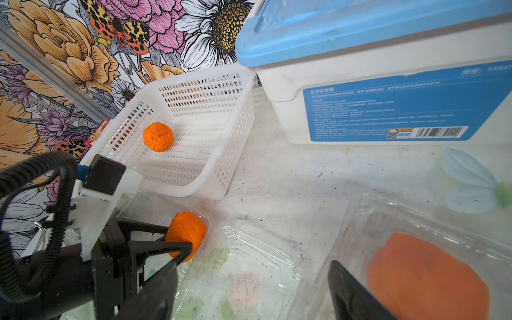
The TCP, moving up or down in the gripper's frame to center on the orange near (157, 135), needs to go 4.3 cm down.
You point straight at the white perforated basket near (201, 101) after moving 12.9 cm to the left and 2.2 cm up.
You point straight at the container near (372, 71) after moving 12.3 cm to the right and 8.7 cm up.
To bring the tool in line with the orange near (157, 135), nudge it left.
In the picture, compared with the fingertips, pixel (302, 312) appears lower.
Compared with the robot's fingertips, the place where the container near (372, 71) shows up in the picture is higher.
